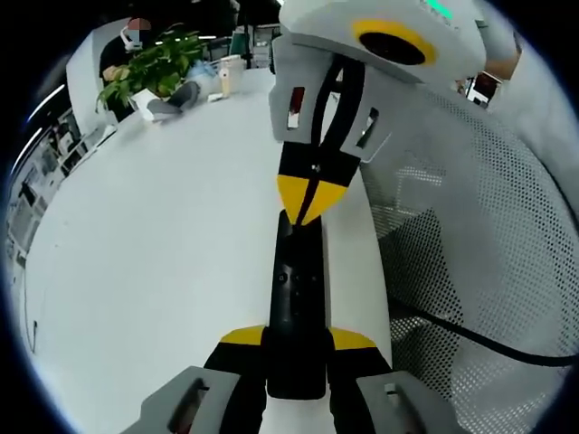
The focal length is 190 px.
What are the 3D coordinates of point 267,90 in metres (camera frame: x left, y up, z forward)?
(0.107, 0.456, 0.479)

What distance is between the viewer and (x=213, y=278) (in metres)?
0.144

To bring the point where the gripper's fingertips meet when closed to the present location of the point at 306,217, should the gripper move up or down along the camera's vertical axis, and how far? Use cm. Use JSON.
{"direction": "up", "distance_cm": 6.3}

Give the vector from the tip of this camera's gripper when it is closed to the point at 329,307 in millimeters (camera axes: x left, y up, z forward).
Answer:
(-24, -5, 11)

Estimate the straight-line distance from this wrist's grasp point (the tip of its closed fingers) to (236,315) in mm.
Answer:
47

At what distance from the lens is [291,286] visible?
124 mm

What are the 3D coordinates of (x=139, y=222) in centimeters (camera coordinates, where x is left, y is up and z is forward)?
(19.8, 1.3, 17.3)

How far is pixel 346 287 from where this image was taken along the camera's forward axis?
0.476 feet

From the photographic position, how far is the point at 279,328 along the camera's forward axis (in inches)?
4.35

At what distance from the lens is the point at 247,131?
0.957 ft

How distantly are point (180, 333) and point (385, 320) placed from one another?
0.163 metres

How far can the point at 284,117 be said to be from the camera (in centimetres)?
9.2

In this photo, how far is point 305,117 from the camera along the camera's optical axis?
3.64 inches

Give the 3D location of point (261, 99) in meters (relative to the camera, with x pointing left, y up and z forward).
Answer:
(0.108, 0.366, 0.417)

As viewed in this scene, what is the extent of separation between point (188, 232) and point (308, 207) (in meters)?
0.122

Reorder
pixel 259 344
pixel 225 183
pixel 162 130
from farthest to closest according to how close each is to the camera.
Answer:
pixel 162 130 > pixel 225 183 > pixel 259 344

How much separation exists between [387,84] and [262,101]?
1.453ft

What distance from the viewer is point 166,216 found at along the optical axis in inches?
7.06

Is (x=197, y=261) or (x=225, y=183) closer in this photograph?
(x=197, y=261)

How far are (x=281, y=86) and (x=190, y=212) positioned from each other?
16.2 centimetres

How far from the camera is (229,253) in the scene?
15.8cm

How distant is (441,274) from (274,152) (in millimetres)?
257

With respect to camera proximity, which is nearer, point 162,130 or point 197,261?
point 197,261

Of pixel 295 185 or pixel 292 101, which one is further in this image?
pixel 295 185

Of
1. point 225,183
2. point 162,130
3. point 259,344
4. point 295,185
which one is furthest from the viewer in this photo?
point 162,130

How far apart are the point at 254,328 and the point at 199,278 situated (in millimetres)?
76

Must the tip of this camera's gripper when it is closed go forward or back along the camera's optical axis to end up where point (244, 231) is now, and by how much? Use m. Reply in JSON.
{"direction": "forward", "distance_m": 0.048}
